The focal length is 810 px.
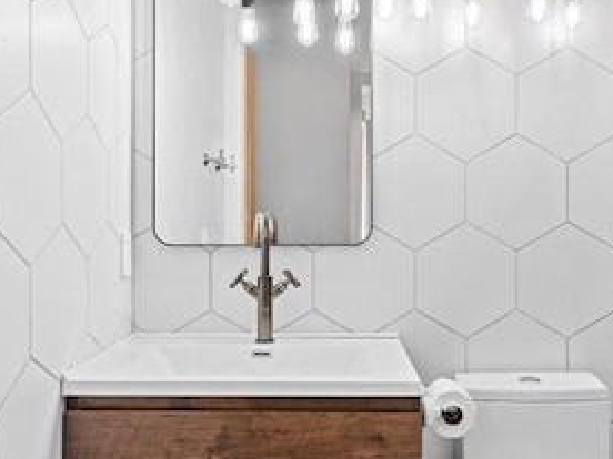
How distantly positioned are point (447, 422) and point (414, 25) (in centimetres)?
97

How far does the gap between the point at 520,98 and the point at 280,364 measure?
35.3 inches

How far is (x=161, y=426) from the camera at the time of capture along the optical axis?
1440 millimetres

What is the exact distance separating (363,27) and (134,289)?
869 millimetres

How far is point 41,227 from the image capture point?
1373mm

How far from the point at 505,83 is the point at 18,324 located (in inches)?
51.2

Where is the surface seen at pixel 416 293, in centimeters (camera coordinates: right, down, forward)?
(28, 16, 201)

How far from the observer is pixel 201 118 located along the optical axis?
2029 millimetres

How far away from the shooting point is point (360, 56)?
2.01m

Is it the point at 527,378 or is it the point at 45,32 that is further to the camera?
the point at 527,378

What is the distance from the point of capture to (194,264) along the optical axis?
2.04m

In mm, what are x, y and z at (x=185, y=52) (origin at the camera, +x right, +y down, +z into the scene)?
(-300, -443, 2031)

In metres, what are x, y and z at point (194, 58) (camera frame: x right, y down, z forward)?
(-0.28, -0.43, 2.03)

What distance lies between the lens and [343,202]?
6.61ft

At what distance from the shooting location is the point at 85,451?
57.0 inches

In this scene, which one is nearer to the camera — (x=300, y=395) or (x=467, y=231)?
(x=300, y=395)

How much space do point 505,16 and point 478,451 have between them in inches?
41.7

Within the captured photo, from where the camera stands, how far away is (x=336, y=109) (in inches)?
79.2

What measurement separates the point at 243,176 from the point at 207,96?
218 millimetres

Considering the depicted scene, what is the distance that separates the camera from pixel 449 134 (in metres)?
2.01
